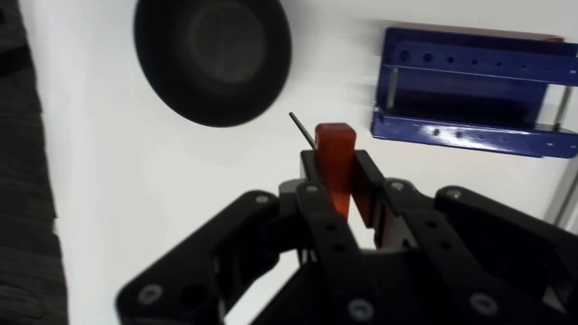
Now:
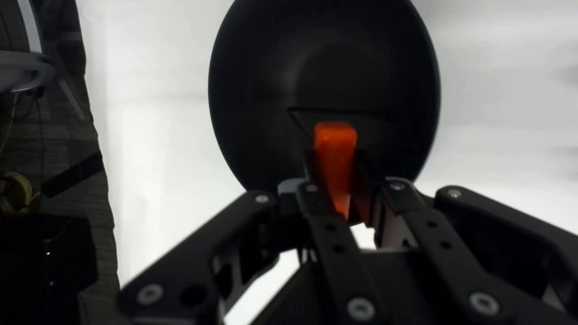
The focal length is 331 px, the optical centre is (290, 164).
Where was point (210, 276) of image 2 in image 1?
on the gripper
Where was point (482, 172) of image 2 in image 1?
[323, 106]
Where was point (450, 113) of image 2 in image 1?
[309, 66]
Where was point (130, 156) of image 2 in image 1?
[70, 67]
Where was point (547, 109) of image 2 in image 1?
[361, 71]
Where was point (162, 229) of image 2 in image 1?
[98, 129]
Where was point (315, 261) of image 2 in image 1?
on the gripper
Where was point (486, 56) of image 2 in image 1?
[332, 32]
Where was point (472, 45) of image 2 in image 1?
[325, 23]
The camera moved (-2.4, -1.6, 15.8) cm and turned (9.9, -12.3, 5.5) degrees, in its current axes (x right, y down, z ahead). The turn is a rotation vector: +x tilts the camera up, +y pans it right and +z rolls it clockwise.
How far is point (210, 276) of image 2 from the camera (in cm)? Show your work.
Match in image 1: it moves with the camera, so can't triangulate
Depth by eye ≈ 8.6 cm
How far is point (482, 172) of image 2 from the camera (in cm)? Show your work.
Match in image 1: (323, 106)
Lens distortion: small
Corrected for the turn = (323, 106) rotated by (-9.9, 12.3, -5.5) degrees = (393, 156)
Parallax in x = 393 - 482 = -89 px
Pixels from centre = 393 - 290 = 103 px
Depth = (focal length * move right - pixels from centre * move ahead) / parallax = (331 * (-2.4) - 103 * 15.8) / (-89) = (-794.4 - 1627.4) / (-89) = -2421.8 / (-89) = 27.2 cm
